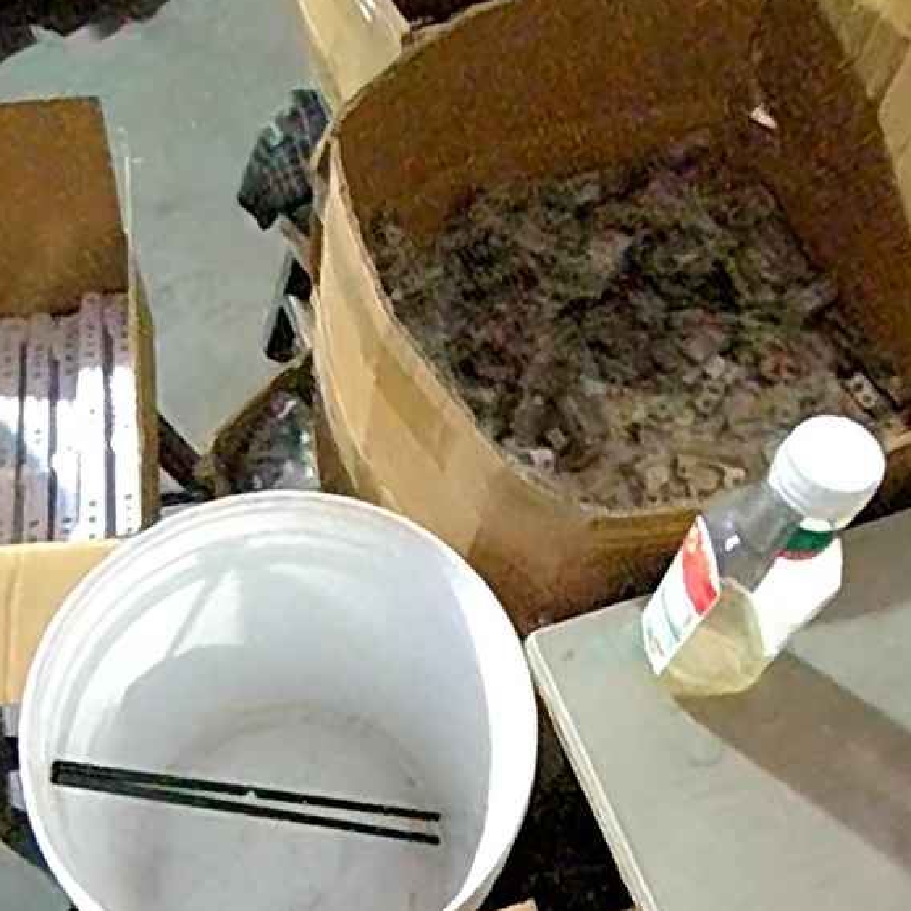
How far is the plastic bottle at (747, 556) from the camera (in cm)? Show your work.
Opposite edges: (874, 436), (656, 676)
Physical size ≈ 15.4 cm
Apparent size = √((874 − 656)² + (676 − 436)²) = 324 px
Focal length ≈ 1100 px
Distance = focal length × physical size / apparent size = 1100 × 15.4 / 324 = 52.3 cm
